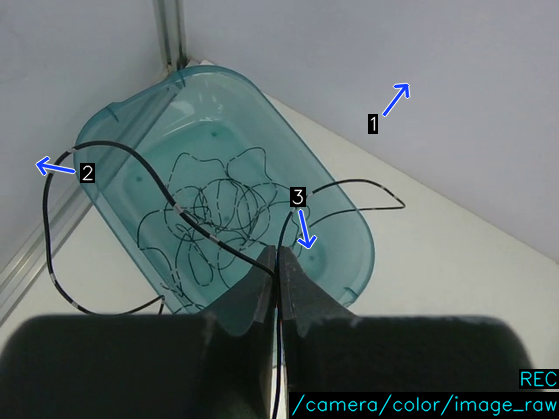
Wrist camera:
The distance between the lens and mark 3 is 503 millimeters.
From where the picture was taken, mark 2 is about 402 millimeters away.
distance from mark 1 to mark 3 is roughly 250 millimeters
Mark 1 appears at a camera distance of 423 millimeters.
